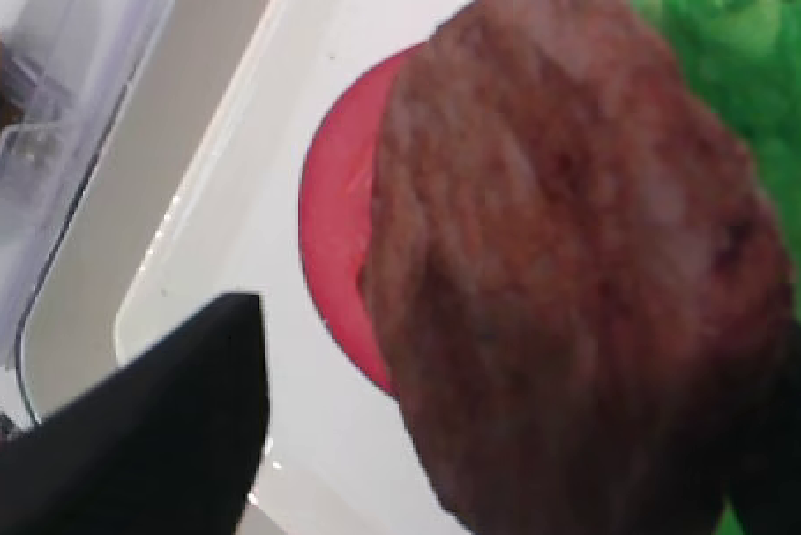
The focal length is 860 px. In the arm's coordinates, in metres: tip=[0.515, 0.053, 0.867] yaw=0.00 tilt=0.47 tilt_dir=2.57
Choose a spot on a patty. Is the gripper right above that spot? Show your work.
Patty: at (583, 306)
Spot straight below the gripper: (487, 347)
Offset right in the image ≈ 0.020 m
Offset up in the image ≈ 0.013 m
Image right, in the arm's axes = (cos(yaw), sin(yaw)) = (cos(0.00), sin(0.00)) = (1.000, 0.000)
Image up, in the arm's axes = (-sin(yaw), cos(yaw)) = (0.000, 1.000)
Move = offset right · image right + offset up · image up = 0.020 · (1.000, 0.000) + 0.013 · (0.000, 1.000) = (0.020, 0.013) m
Target = tip + move = (0.515, 0.053) + (0.020, 0.013) = (0.535, 0.066) m
Distance to move = √(0.020² + 0.013²) = 0.024 m
Lined up (within 0.02 m)? 0.024 ≥ 0.02, so no
